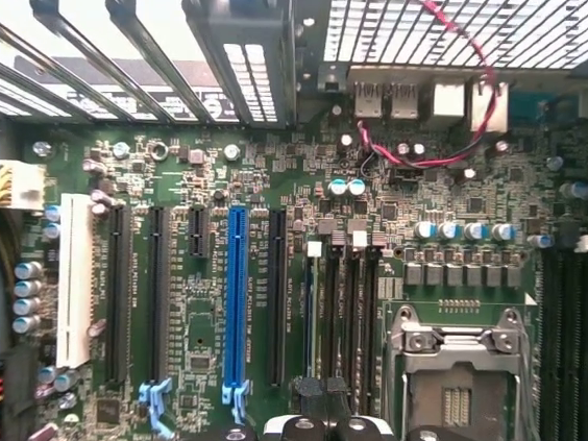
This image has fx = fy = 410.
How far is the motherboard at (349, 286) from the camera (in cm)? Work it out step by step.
Real size ≈ 27.1 cm
Opposite edges: (23, 299), (541, 279)
Size in pixels = √((541 - 23)² + (299 - 279)²) = 518 px
Distance from the camera = focal length · real size / size in pixels = 410 · 27.1 / 518 = 21.4 cm
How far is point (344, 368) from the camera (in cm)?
21.4
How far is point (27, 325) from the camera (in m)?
0.206
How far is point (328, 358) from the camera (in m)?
0.214
